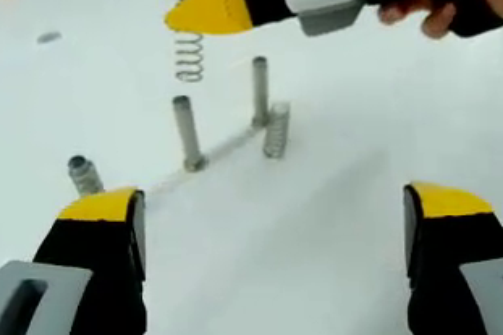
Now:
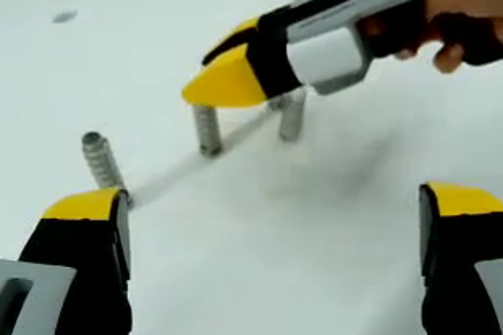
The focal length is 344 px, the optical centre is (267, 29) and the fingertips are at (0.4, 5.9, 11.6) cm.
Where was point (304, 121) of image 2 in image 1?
[288, 137]
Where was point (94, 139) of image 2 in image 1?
[80, 163]
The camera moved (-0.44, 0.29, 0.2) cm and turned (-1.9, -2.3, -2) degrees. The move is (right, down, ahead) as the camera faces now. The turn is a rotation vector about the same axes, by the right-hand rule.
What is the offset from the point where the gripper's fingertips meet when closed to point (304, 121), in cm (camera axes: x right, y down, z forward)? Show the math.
In image 1: (288, 137)
Lens distortion: small
Without the rotation = (288, 137) rotated by (1.9, 2.3, 2) degrees = (298, 126)
Disparity in x = 298 − 304 = -6 px, too small to triangulate
Depth by eye ≈ 25.4 cm
Right of the camera ≈ 2.8 cm
Down from the camera ≈ 7.0 cm
Offset = (right, down, depth) − fingertips = (2.8, 7.0, 25.4) − (0.4, 5.9, 11.6) = (2.4, 1.1, 13.8) cm
Is that point where the fingertips would close? no
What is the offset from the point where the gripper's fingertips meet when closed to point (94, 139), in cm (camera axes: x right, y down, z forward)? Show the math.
In image 1: (80, 163)
Lens distortion: too large to triangulate
Depth by eye ≈ 15.4 cm
Right of the camera ≈ -8.9 cm
Down from the camera ≈ 5.7 cm
Offset = (right, down, depth) − fingertips = (-8.9, 5.7, 15.4) − (0.4, 5.9, 11.6) = (-9.3, -0.2, 3.8) cm
Is that point where the fingertips would close? no
